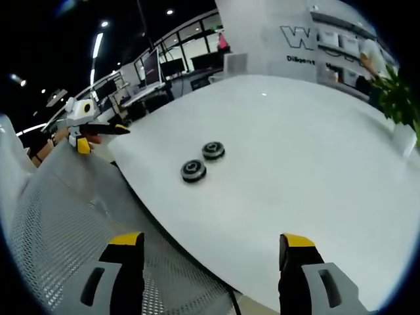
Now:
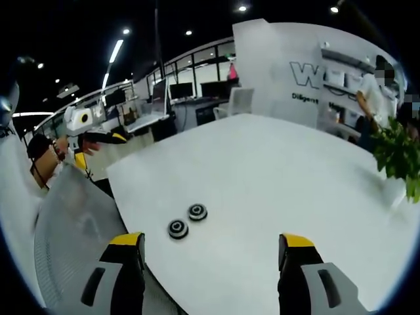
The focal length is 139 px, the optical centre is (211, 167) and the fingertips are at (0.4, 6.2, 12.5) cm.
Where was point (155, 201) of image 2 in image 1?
[163, 153]
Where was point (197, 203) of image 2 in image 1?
[211, 142]
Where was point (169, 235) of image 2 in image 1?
[183, 179]
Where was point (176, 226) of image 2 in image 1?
[191, 166]
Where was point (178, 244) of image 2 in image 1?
[194, 188]
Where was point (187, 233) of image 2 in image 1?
[205, 172]
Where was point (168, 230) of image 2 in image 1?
[181, 173]
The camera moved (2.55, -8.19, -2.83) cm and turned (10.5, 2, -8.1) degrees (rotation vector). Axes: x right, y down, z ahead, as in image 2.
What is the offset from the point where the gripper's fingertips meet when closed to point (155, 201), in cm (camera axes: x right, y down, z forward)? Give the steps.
In image 1: (163, 153)
Lens distortion: too large to triangulate
Estimated depth ≈ 34.3 cm
Right of the camera ≈ -15.2 cm
Down from the camera ≈ 9.1 cm
Offset = (right, down, depth) - fingertips = (-15.2, 9.1, 34.3) - (0.4, 6.2, 12.5) = (-15.6, 2.9, 21.8) cm
Would closing now pinch that exact spot? no
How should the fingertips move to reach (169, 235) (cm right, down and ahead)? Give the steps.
In image 1: (183, 179)
Lens distortion: too large to triangulate
Estimated depth ≈ 25.0 cm
Right of the camera ≈ -8.6 cm
Down from the camera ≈ 13.9 cm
Offset = (right, down, depth) - fingertips = (-8.6, 13.9, 25.0) - (0.4, 6.2, 12.5) = (-9.0, 7.7, 12.5) cm
Would closing now pinch that exact spot? no
